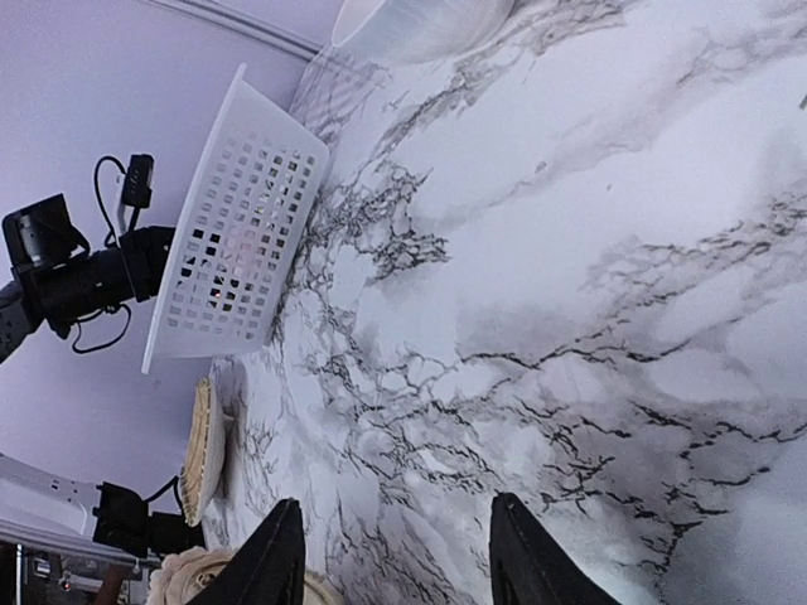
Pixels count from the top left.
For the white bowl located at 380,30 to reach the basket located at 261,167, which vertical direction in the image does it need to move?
Down
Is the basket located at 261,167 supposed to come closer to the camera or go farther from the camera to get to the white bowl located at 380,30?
Closer
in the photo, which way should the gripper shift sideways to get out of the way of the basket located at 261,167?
Right
